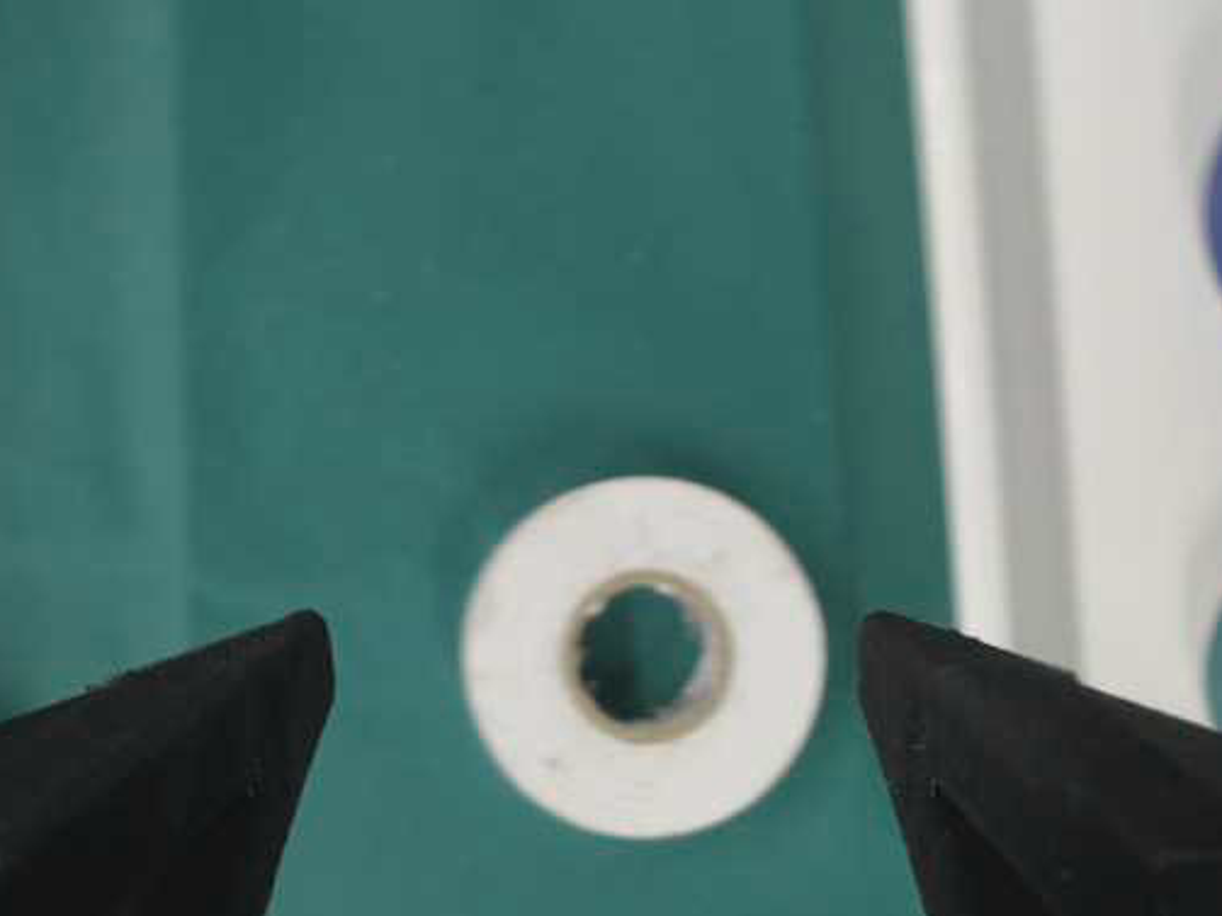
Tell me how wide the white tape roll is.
75 millimeters
